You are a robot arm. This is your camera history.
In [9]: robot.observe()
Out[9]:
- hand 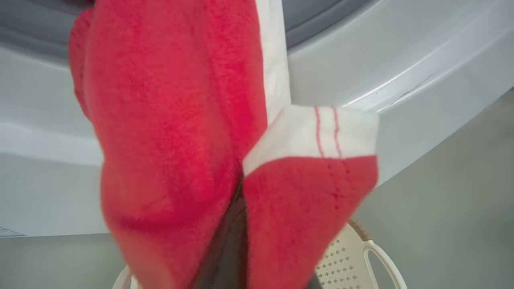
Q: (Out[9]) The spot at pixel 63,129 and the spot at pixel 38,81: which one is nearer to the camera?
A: spot at pixel 38,81
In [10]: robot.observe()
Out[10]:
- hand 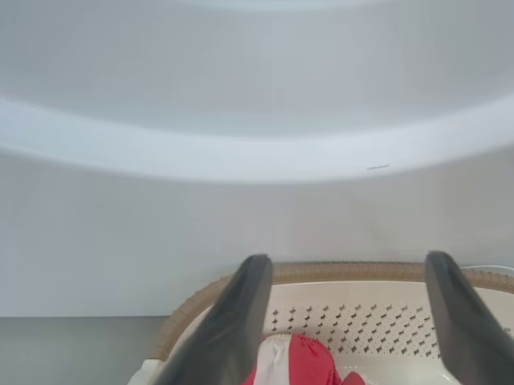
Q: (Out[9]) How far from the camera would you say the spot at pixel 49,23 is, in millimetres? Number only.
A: 124
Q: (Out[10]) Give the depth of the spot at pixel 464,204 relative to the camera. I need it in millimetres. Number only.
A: 234
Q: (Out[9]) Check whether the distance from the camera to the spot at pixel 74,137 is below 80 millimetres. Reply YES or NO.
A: NO.
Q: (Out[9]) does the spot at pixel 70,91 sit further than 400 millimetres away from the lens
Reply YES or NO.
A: NO.
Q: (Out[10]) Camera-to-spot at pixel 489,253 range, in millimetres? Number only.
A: 282
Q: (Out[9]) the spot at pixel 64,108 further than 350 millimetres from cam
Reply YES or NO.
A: NO.
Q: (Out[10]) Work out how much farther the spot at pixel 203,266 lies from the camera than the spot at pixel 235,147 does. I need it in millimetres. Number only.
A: 63
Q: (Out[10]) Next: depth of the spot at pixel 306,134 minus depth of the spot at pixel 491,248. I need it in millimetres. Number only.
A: -62
